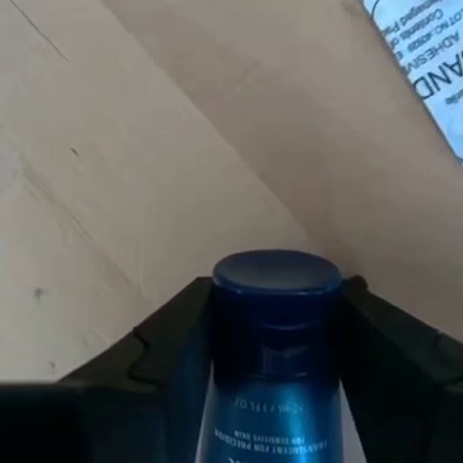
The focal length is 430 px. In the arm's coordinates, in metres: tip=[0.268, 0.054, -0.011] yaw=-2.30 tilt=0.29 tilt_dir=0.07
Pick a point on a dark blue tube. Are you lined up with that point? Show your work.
Dark blue tube: at (273, 396)
Spot straight below the gripper: (276, 297)
Error right in the picture ≈ 0.003 m
Error up in the picture ≈ -0.014 m
Picture right, in the arm's axes = (cos(yaw), sin(yaw)) = (cos(-2.30), sin(-2.30)) = (-0.666, -0.746)
Picture up, in the arm's axes = (-sin(yaw), cos(yaw)) = (0.746, -0.666)
Move = error right × picture right + error up × picture up = 0.003 × (-0.666, -0.746) + (-0.014) × (0.746, -0.666) = (-0.012, 0.007) m
Goal = tip + move = (0.268, 0.054) + (-0.012, 0.007) = (0.256, 0.061) m
Length of the move = √((-0.012)² + 0.007²) = 0.014 m
Lined up (within 0.02 m)? 0.014 < 0.02, so yes
